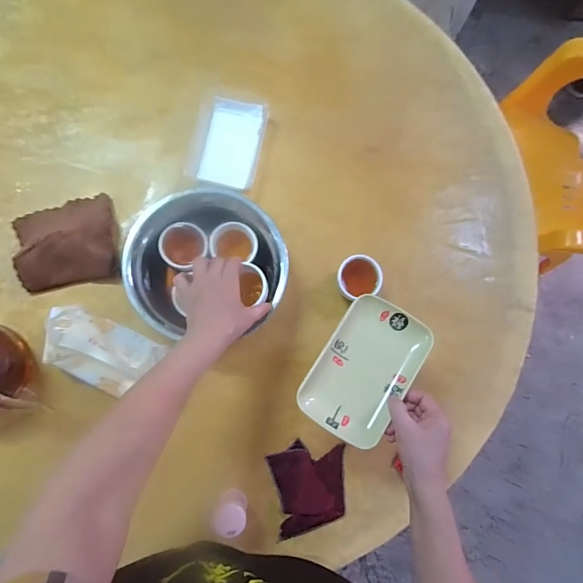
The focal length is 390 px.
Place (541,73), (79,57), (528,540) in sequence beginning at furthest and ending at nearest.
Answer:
(528,540)
(541,73)
(79,57)

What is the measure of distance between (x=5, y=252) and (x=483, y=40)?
6.546ft

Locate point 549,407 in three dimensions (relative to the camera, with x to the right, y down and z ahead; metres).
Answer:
(0.924, 0.417, 1.344)

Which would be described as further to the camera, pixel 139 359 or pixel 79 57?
pixel 79 57

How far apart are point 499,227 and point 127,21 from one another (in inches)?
29.81

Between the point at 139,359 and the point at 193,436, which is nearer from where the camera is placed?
the point at 139,359

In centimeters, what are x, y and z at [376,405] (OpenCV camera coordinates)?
(11.3, 15.3, 50.4)

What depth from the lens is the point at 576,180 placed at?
115.9 centimetres

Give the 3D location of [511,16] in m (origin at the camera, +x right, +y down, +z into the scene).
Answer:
(0.910, -1.121, 1.706)

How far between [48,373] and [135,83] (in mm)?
505

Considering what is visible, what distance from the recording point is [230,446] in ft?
2.084

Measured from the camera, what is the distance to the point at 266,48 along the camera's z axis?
763 mm

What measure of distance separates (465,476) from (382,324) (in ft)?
3.828

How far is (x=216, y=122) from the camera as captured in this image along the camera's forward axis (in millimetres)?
693

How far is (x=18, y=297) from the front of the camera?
622 millimetres

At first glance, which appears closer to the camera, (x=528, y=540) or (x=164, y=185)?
(x=164, y=185)

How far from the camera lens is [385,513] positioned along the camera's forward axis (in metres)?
0.590

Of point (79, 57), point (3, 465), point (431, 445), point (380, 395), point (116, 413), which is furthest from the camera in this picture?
point (79, 57)

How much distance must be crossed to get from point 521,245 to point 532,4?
1534 mm

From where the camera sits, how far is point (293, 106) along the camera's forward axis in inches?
29.17

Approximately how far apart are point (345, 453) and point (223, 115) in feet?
1.972

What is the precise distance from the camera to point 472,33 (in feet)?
5.833

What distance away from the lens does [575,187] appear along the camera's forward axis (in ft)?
3.805
